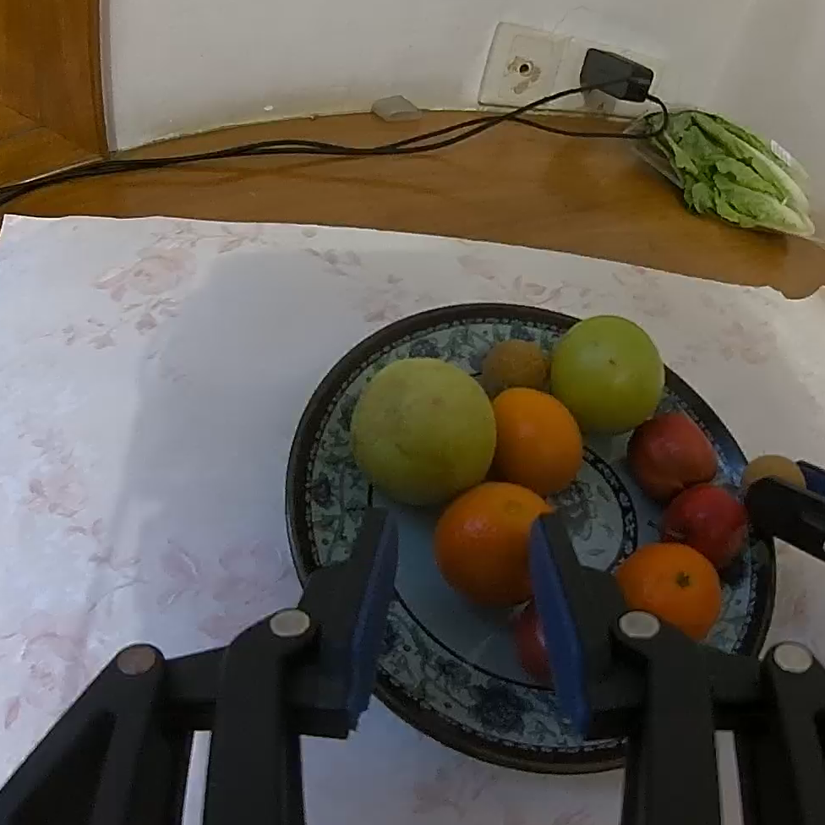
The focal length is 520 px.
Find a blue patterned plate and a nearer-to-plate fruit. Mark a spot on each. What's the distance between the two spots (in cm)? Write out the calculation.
Blue patterned plate: at (450, 671), depth: about 12.6 cm
Nearer-to-plate fruit: at (422, 427), depth: about 13.5 cm
Offset across the image: about 6.7 cm
Depth offset = 13.5 - 12.6 = 0.9 cm
Straight-line distance = sqrt(offset across the image^2 + depth offset^2) = sqrt(6.7^2 + 0.9^2) = 6.8 cm
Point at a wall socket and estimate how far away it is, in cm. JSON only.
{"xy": [530, 64], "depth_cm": 43.0}
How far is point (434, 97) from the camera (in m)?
0.417
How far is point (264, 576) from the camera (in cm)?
13.7
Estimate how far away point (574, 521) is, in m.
0.171
